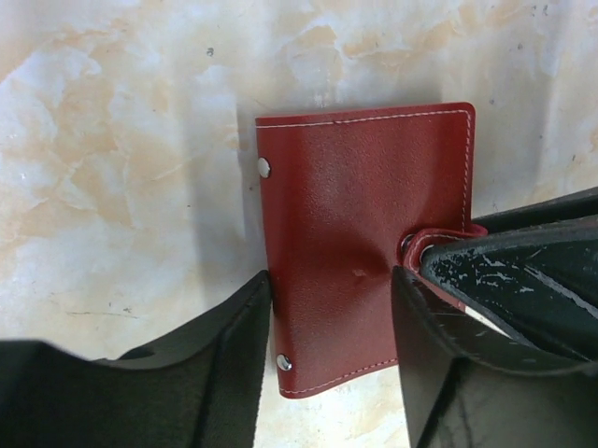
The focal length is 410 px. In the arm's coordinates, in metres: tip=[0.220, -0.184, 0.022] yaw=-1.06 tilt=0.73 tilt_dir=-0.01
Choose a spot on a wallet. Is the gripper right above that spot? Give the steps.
Wallet: pixel (365, 170)
Going straight down, the gripper lands at: (332, 276)
Offset right in the picture ≈ 0.009 m
Offset up in the picture ≈ 0.039 m
Picture right, in the arm's axes = (cos(yaw), sin(yaw)) = (cos(-1.06), sin(-1.06)) = (0.489, -0.872)
Picture up, in the arm's axes = (-sin(yaw), cos(yaw)) = (0.872, 0.489)
Move = offset right × picture right + offset up × picture up = 0.009 × (0.489, -0.872) + 0.039 × (0.872, 0.489) = (0.038, 0.011) m
Goal = tip + move = (0.220, -0.184) + (0.038, 0.011) = (0.258, -0.173) m
Length of the move = √(0.038² + 0.011²) = 0.040 m
Lined up (within 0.02 m)? 0.040 ≥ 0.02, so no
